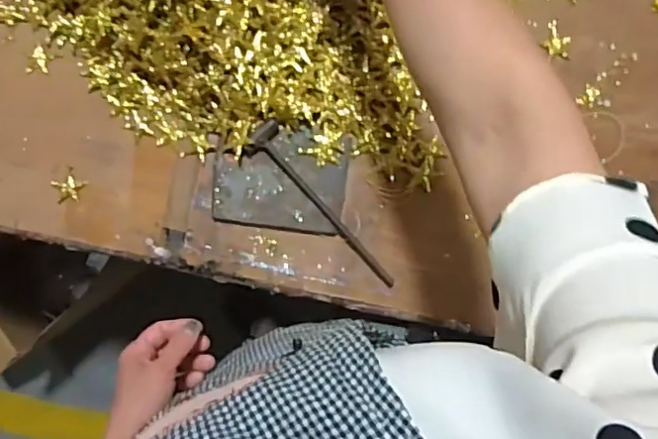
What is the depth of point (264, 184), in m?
0.58
